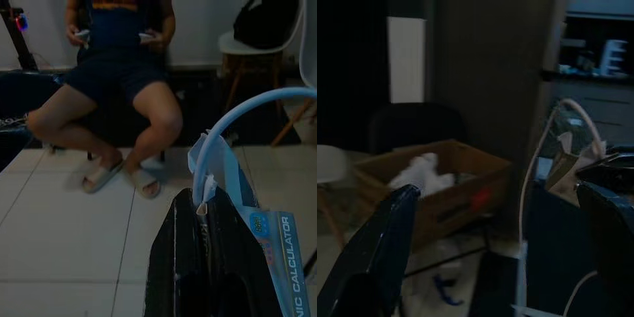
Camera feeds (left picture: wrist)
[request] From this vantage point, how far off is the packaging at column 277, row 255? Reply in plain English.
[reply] From where the picture was taken, the packaging at column 277, row 255 is about 104mm away.
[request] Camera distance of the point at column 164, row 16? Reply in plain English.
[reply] Relative to the camera, the point at column 164, row 16 sits at a depth of 1129mm.
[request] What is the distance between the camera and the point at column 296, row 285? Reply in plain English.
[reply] The distance from the camera to the point at column 296, row 285 is 102mm.
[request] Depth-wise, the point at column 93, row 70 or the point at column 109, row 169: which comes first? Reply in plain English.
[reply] Between the point at column 93, row 70 and the point at column 109, row 169, the one closer to the camera is the point at column 93, row 70.
